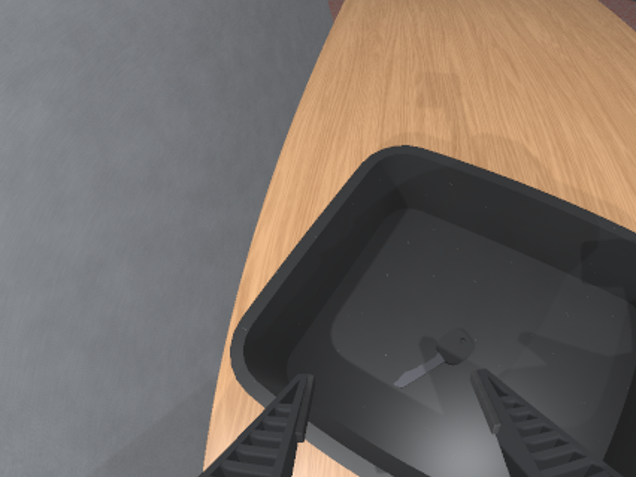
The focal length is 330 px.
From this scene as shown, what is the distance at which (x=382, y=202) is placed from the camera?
0.740ft

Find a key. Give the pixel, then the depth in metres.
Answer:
(445, 355), 0.174 metres

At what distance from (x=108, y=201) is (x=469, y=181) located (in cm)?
40.1

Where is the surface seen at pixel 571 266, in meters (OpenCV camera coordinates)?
(0.161, 0.019, 0.167)

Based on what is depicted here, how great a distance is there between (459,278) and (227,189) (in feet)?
1.698

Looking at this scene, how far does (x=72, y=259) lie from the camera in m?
0.310

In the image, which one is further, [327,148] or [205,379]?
[205,379]

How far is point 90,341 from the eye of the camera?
324 millimetres

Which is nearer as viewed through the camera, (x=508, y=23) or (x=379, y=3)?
(x=508, y=23)

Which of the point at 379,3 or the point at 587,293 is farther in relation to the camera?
the point at 379,3

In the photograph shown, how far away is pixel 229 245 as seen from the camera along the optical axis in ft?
2.071

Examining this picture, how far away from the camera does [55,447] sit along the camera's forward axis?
0.788ft

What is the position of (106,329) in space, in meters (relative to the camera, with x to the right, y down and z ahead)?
(-0.270, 0.113, 0.351)

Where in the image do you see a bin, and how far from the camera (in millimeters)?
(520, 311), 174 millimeters

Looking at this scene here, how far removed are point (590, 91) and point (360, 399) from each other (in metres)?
0.391

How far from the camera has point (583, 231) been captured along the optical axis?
140 mm

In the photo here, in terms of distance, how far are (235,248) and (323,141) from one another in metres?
0.397

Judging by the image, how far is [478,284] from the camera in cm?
19.3

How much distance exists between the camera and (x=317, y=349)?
20.3 centimetres
